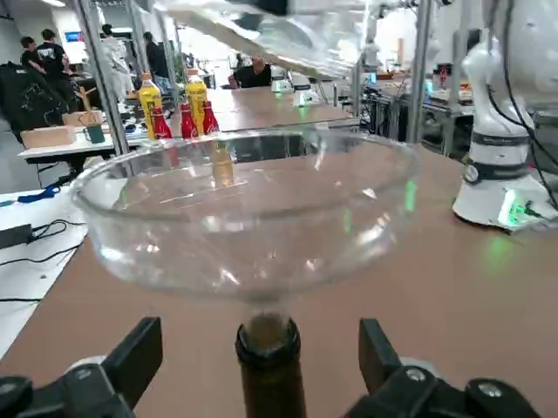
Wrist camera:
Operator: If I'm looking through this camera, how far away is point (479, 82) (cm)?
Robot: 72.5 cm
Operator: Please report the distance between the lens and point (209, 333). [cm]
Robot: 54.7 cm
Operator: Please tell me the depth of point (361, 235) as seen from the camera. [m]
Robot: 0.119 m
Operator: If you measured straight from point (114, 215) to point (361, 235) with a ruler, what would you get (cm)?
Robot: 8.2 cm
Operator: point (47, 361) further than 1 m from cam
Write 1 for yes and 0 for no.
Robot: 0
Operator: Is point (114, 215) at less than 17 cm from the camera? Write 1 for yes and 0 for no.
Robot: 1
